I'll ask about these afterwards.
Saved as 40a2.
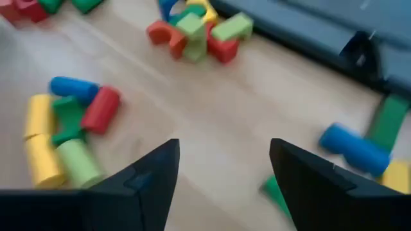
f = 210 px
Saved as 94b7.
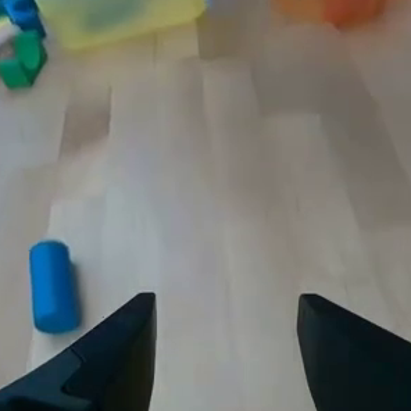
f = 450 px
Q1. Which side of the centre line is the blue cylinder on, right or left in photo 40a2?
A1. Right

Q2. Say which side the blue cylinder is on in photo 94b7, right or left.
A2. Left

